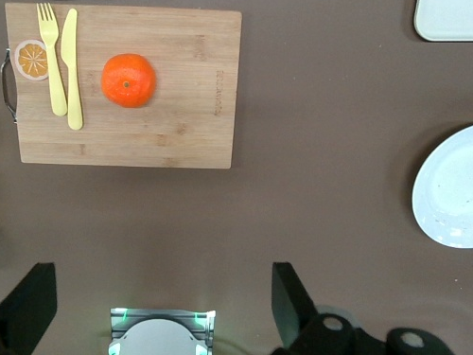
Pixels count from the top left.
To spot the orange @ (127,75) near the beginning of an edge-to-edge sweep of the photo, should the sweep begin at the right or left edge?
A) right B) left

B) left

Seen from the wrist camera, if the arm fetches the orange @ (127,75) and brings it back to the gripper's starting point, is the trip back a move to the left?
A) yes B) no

B) no

